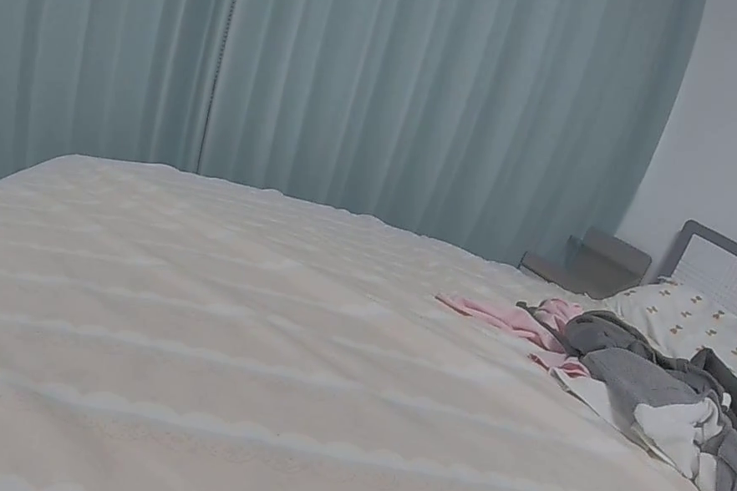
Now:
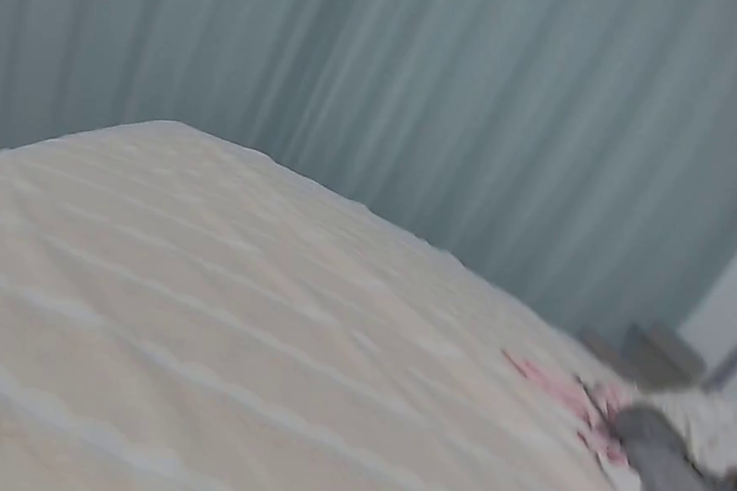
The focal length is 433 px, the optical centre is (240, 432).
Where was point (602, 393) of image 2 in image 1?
[549, 312]
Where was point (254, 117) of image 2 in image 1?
[150, 132]
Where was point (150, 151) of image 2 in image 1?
[46, 191]
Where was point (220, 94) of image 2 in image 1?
[110, 118]
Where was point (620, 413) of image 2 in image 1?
[571, 327]
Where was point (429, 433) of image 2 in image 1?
[363, 399]
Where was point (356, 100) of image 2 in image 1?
[244, 90]
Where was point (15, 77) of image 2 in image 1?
out of view
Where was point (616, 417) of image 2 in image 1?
[567, 331]
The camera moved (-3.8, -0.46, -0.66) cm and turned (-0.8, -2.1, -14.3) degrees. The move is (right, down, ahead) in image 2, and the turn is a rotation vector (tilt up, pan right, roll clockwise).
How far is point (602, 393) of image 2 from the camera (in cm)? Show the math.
Match in image 1: (549, 312)
Lens distortion: too large to triangulate
Depth by eye ≈ 58.0 cm
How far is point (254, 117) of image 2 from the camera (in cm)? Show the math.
Match in image 1: (150, 132)
Lens distortion: too large to triangulate
Depth by eye ≈ 106.8 cm
